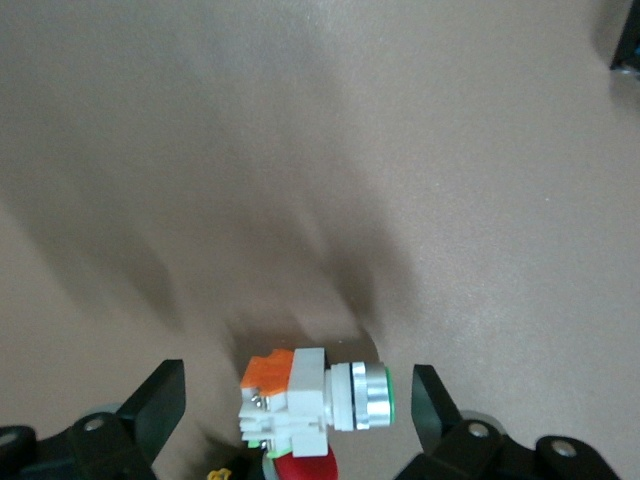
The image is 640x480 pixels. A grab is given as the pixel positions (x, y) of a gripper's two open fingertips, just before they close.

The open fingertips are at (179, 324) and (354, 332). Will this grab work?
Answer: No

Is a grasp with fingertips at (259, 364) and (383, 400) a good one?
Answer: No

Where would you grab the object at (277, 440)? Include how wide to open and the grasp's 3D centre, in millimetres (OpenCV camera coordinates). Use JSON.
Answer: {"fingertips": [[233, 379], [402, 396]], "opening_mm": 76, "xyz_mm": [-2, 64, 172]}

